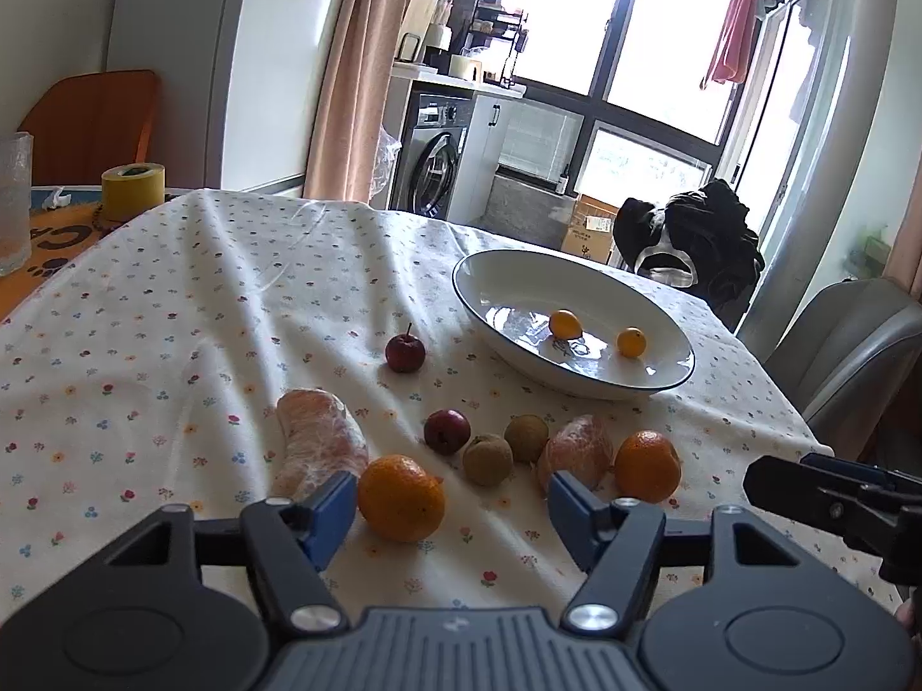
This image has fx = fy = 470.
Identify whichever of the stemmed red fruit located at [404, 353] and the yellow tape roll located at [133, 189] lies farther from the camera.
The yellow tape roll, I'd say.

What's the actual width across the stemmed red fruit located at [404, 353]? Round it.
That'd be about 3 centimeters.

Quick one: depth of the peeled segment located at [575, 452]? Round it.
That's 24 centimeters.

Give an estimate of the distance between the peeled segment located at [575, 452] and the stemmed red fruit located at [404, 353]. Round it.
Somewhere around 12 centimeters.

